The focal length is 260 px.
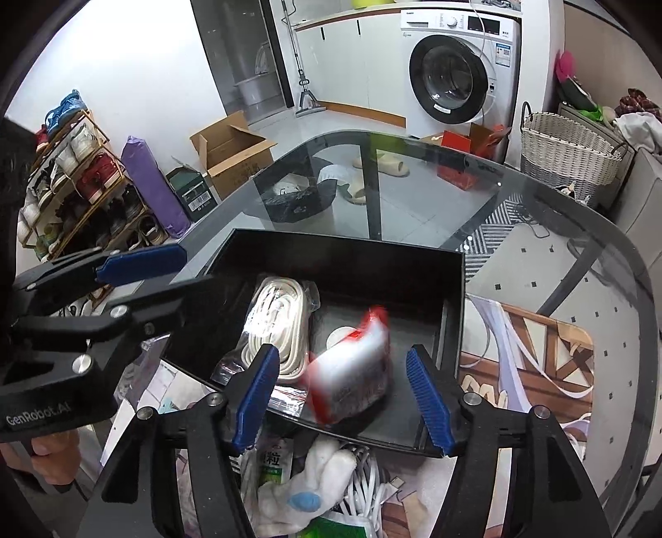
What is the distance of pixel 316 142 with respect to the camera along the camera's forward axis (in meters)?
0.439

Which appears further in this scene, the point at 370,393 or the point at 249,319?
the point at 249,319

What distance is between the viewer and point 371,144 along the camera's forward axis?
421 millimetres

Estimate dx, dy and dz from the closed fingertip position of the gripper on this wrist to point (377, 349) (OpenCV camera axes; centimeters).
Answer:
(1.7, -0.3, 0.4)

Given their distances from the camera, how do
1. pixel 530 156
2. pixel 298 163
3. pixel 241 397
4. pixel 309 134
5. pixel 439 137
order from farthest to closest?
pixel 309 134, pixel 439 137, pixel 530 156, pixel 298 163, pixel 241 397

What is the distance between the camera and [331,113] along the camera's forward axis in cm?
166.9

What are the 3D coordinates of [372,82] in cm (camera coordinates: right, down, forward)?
(18.2, -129.2, 121.8)

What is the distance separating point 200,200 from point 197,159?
0.310m

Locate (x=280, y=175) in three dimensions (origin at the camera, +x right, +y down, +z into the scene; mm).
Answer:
(-110, -193, 401)

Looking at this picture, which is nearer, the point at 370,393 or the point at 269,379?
the point at 269,379

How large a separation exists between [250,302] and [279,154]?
1.393m

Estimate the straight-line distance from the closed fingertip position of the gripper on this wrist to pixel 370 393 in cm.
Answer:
3.4

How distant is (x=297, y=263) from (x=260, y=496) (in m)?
0.166

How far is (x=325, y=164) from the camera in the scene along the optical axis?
17.33 inches

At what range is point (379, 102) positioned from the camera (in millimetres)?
1311

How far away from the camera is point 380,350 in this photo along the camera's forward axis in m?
0.135

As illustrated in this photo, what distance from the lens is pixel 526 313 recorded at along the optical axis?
179 mm

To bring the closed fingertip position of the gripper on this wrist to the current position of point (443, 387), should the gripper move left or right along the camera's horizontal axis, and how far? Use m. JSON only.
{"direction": "right", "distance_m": 0.034}

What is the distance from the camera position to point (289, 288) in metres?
0.198

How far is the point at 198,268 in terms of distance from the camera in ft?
0.966

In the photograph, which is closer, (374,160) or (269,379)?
(269,379)

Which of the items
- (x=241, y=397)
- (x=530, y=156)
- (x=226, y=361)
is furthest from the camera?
(x=530, y=156)

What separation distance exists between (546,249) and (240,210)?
440 mm

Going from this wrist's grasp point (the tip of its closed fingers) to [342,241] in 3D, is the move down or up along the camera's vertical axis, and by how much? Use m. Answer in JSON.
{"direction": "up", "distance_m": 0.066}

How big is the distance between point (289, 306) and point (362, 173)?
33.7 cm

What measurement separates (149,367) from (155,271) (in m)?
0.152

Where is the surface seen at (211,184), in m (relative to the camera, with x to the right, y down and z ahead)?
(-0.645, -0.496, 1.042)
